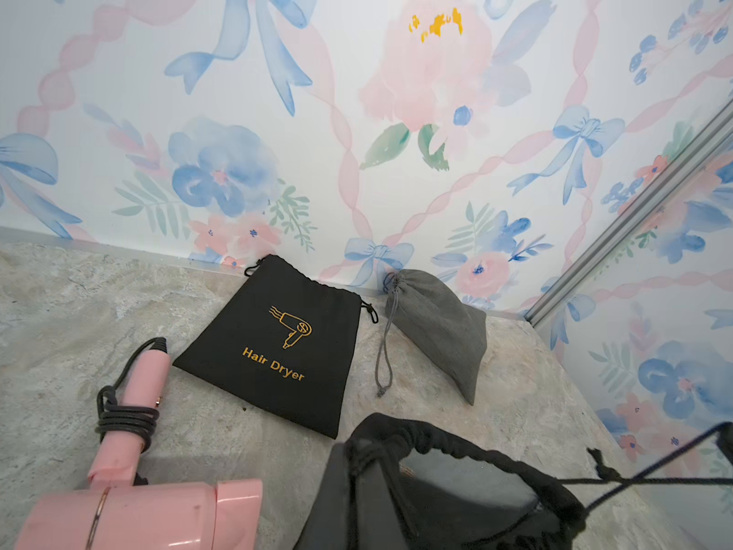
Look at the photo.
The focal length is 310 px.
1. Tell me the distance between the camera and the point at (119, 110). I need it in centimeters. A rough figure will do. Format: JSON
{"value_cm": 38}
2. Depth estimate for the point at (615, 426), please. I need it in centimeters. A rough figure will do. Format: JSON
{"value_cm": 67}
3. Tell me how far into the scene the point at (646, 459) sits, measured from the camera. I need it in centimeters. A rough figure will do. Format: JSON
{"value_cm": 62}
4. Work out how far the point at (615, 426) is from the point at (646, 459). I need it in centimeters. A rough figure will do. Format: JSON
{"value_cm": 6}
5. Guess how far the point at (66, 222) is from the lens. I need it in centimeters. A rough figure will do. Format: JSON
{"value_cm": 44}
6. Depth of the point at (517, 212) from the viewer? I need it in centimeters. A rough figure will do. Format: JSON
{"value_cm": 63}
